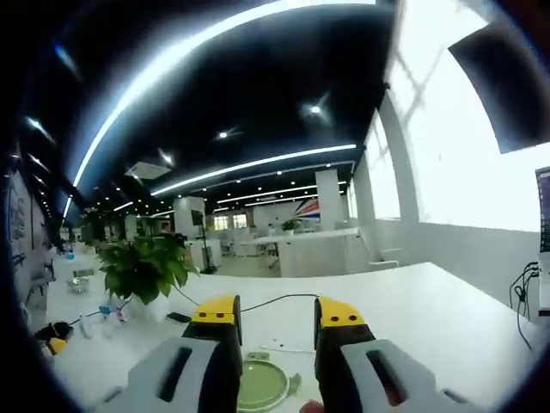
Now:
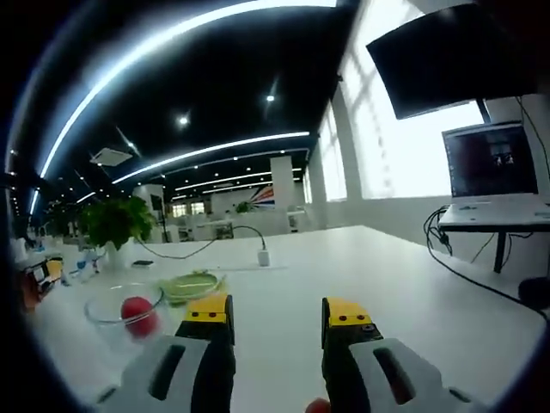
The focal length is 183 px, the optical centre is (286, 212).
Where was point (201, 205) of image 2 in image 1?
[243, 217]
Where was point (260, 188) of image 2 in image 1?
[304, 201]
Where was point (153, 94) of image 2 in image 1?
[188, 107]
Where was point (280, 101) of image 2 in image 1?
[324, 115]
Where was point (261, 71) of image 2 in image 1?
[302, 81]
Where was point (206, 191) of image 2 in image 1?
[249, 204]
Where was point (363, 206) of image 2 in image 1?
[421, 230]
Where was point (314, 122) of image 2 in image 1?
[360, 134]
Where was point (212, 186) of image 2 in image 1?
[255, 199]
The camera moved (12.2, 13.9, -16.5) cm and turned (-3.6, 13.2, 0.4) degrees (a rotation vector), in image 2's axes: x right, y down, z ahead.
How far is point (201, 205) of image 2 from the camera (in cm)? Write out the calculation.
Same point in image 1: (243, 217)
Lens distortion: too large to triangulate
Depth ≈ 520.2 cm
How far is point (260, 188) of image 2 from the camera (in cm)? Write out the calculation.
Same point in image 1: (304, 201)
Lens distortion: small
Corrected for the turn = (304, 201) rotated by (3.6, -13.2, -0.4) degrees = (261, 189)
Parallax in x = 261 - 260 = 1 px, too small to triangulate
Depth ≈ 544.6 cm
